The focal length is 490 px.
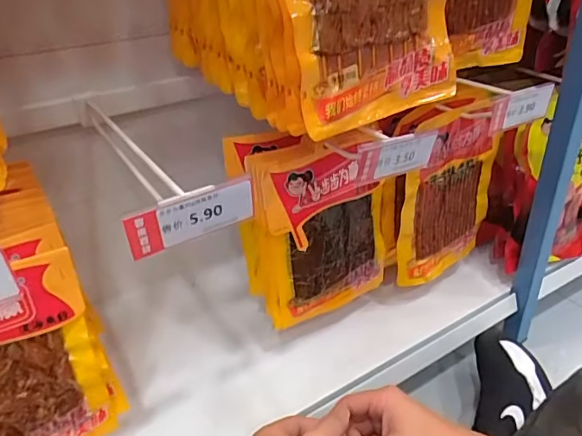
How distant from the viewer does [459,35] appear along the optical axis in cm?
56.6

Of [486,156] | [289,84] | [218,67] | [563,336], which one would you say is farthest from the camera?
[563,336]

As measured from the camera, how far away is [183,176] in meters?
0.814

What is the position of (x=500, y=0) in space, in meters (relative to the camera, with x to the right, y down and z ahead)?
(0.249, -0.258, 0.573)

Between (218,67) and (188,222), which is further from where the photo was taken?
(218,67)

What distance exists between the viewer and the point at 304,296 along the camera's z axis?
62.1 centimetres

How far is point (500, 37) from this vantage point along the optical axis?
0.599m

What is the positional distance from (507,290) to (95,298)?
64.7 cm

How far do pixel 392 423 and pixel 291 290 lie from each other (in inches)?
8.40

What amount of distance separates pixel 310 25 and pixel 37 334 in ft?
1.155

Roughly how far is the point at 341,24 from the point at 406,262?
0.369 meters

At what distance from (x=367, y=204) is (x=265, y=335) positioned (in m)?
0.236

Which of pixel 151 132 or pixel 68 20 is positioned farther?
pixel 151 132

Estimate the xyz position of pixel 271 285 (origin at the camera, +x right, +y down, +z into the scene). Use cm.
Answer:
(-2.3, 8.5, 61.0)

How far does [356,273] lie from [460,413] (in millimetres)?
289

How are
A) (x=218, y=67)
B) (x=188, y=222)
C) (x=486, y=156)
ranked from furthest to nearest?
1. (x=486, y=156)
2. (x=218, y=67)
3. (x=188, y=222)

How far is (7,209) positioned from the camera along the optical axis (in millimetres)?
482

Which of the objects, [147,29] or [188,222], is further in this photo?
[147,29]

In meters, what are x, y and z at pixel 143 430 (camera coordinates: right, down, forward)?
(-0.170, 0.248, 0.575)

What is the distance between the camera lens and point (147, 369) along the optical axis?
2.090ft

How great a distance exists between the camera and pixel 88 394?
0.495 m

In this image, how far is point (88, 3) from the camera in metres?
0.627

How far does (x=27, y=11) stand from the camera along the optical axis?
60.5 cm
